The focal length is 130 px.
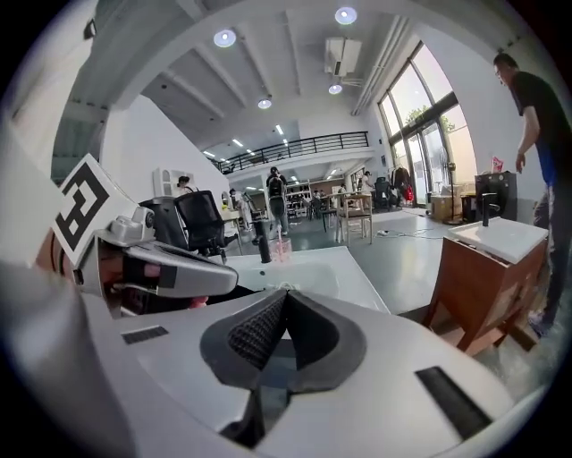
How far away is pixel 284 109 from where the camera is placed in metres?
4.612

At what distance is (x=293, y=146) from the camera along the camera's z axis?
541.8cm

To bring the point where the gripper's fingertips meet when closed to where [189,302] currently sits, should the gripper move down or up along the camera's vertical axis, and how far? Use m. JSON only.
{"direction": "down", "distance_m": 0.027}

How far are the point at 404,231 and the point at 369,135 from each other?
4.933 meters

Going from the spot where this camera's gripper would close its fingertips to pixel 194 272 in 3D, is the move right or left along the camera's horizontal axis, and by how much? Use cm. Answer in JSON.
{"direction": "left", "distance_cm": 7.1}

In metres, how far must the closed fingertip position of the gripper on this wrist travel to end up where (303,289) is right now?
0.430

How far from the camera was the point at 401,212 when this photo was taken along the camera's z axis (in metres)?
3.098

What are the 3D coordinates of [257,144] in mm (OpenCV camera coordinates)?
(-1336, -3542, 5453)

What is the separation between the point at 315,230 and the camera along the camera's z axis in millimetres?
3063

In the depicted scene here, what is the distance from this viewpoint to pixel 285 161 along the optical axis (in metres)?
5.562

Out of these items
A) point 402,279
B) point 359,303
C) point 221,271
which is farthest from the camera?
point 402,279

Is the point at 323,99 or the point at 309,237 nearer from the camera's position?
the point at 309,237

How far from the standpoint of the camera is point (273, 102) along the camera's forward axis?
4.390 metres

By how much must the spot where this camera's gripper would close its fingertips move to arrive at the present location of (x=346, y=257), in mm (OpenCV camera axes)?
(227, 72, 374)

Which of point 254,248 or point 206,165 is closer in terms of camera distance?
point 254,248

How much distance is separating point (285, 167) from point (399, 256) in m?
5.359

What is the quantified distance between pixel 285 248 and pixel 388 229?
8.026 ft

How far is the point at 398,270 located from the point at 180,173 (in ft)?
13.537

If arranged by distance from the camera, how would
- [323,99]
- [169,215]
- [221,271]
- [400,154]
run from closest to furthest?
[221,271] → [169,215] → [400,154] → [323,99]

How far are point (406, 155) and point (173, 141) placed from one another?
21.521 feet

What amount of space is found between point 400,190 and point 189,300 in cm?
513.3

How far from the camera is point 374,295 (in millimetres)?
252

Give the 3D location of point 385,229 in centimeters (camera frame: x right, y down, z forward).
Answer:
(178.2, 9.7, 216.2)

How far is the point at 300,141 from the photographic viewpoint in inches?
207.74

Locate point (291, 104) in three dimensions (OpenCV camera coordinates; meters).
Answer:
(0.159, -4.908, 4.481)

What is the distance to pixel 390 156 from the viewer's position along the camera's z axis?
3.967m

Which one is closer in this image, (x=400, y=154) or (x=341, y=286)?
(x=341, y=286)
